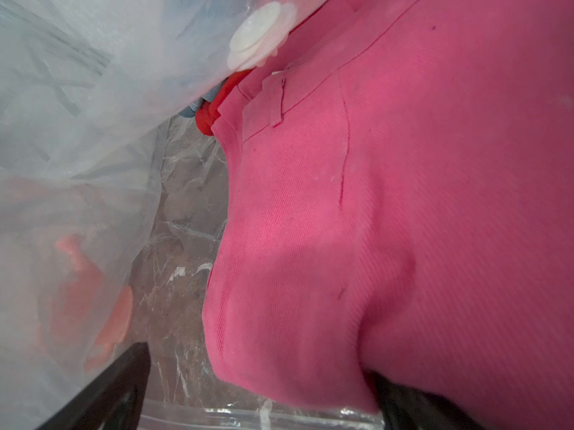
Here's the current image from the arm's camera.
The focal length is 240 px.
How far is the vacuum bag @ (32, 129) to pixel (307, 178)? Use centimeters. 63.6cm
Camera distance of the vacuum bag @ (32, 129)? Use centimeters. 43.9cm
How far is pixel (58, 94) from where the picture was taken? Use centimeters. 48.5cm
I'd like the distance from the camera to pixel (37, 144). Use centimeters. 44.0cm
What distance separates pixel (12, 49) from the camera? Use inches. 17.2in
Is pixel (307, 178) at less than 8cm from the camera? no
